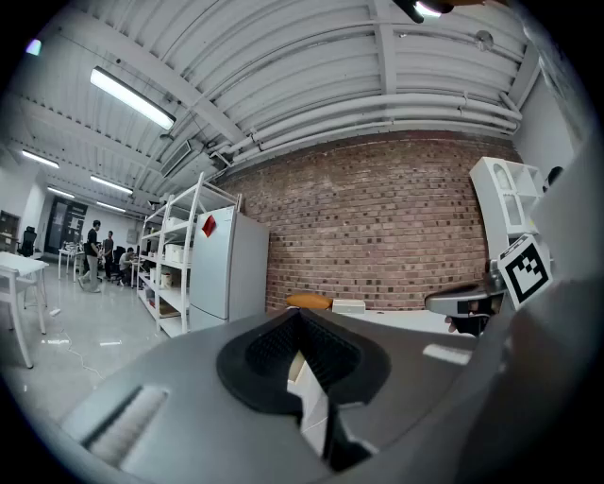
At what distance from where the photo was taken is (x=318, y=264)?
4.279ft

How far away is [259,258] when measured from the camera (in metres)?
1.31

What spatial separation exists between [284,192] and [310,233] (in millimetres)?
607

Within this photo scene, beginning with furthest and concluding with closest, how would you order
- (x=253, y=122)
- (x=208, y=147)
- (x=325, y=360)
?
1. (x=208, y=147)
2. (x=253, y=122)
3. (x=325, y=360)

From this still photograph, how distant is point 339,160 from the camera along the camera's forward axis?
4.637 ft

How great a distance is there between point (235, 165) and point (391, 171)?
2.27 metres

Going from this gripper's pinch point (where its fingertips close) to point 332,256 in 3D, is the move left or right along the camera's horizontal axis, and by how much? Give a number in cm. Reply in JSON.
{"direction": "right", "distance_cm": 28.7}

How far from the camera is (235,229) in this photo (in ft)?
3.39

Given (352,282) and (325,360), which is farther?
(352,282)

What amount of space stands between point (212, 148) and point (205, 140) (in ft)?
0.93

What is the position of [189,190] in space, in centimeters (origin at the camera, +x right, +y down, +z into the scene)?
(-126.1, -57.2, 133.2)

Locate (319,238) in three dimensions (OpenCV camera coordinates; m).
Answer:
(0.184, -0.019, 1.344)

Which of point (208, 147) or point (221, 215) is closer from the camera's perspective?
point (221, 215)

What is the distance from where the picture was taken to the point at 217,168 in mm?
1973

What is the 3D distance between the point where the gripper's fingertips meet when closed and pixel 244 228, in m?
1.14

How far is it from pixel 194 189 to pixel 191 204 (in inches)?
24.90

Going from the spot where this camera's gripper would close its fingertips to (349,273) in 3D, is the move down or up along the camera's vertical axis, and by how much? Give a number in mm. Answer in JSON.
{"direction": "down", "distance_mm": 234}

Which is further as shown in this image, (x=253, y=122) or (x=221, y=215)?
(x=253, y=122)

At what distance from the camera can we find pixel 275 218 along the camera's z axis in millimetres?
1587

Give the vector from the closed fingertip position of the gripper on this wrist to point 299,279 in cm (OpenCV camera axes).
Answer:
(-1.3, 32.0, 123.6)

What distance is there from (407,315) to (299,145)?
211.8cm

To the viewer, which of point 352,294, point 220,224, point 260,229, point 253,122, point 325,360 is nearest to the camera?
point 325,360

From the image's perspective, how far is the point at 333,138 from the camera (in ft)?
4.88

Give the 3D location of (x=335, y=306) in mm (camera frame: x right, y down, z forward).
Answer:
(268, 502, 1008)

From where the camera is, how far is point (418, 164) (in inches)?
42.53

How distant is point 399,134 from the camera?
1190 millimetres

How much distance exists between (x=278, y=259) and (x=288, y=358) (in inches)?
55.55
